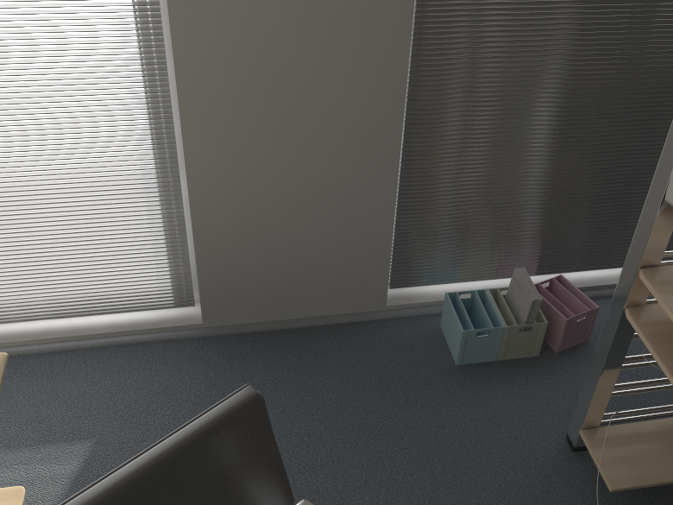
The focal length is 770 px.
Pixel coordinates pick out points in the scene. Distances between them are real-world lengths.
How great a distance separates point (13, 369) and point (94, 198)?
80cm

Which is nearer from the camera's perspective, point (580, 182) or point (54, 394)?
point (54, 394)

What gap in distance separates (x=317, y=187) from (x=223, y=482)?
5.01 ft

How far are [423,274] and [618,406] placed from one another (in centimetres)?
98

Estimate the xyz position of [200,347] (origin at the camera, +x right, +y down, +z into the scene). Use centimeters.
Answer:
(-57, 40, 322)

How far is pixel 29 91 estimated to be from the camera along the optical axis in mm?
2592

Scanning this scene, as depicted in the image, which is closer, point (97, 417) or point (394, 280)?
point (97, 417)

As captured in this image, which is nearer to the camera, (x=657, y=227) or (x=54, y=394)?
(x=657, y=227)

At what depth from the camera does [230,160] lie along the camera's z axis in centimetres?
280

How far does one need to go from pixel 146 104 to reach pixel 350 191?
2.67 ft

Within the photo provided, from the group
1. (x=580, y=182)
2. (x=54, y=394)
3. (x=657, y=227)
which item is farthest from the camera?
(x=580, y=182)

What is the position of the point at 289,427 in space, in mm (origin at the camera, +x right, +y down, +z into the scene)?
(-178, 663, 2886)

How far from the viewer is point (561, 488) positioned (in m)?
2.70

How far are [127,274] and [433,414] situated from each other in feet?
4.41

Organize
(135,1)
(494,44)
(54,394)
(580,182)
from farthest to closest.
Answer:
(580,182) → (54,394) → (494,44) → (135,1)

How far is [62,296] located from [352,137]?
1.35 meters

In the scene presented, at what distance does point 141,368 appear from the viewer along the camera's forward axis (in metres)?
3.11

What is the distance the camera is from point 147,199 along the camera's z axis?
2.92 metres

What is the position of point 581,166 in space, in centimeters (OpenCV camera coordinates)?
(103, -36, 318)

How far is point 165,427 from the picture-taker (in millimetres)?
2873

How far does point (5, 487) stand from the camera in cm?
265

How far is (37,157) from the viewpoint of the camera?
9.03 feet

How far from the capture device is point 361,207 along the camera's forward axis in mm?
3032
